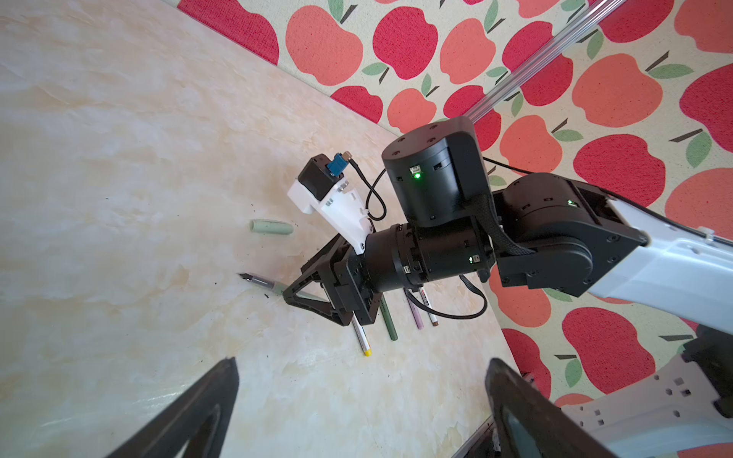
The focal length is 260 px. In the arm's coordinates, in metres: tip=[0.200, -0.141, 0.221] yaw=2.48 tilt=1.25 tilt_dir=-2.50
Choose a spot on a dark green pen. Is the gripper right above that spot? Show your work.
Dark green pen: pixel (388, 320)
Spot straight below the gripper: (200, 417)
Error right in the picture ≈ 0.233 m
Error up in the picture ≈ 0.131 m
Picture right, in the arm's axes = (cos(yaw), sin(yaw)) = (cos(2.48), sin(2.48)) = (-0.789, 0.614)
Picture up, in the arm's axes = (-sin(yaw), cos(yaw)) = (-0.614, -0.789)
Move = error right × picture right + error up × picture up = 0.233 × (-0.789, 0.614) + 0.131 × (-0.614, -0.789) = (-0.264, 0.040) m
Goal = tip + move = (0.200, -0.141) + (-0.264, 0.040) = (-0.064, -0.101) m
Distance to move = √((-0.264)² + 0.040²) = 0.267 m
Lined up (within 0.02 m)? 0.267 ≥ 0.02, so no
